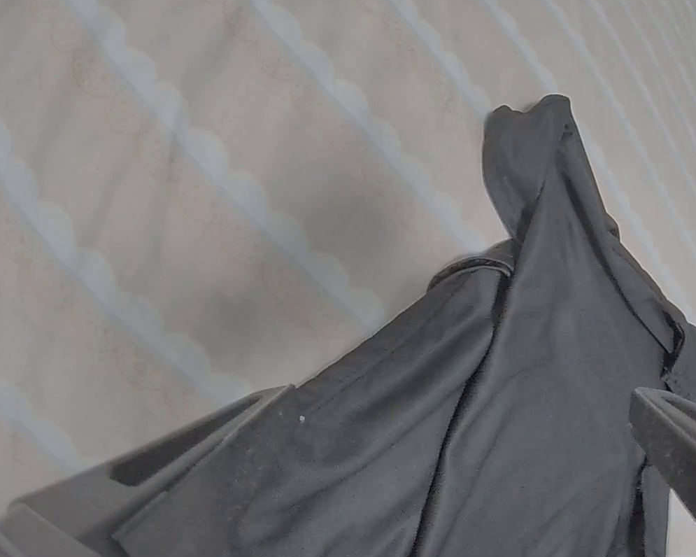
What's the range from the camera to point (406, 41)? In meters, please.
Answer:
Its depth is about 0.198 m.
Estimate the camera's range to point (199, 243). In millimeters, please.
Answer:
Close to 176 mm.
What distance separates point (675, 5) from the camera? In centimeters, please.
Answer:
That's 31.6 cm.
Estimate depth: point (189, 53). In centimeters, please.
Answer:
16.5 cm from the camera.
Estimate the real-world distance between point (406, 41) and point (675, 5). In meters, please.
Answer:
Estimated: 0.569 m.
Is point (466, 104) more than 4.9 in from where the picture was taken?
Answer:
Yes.
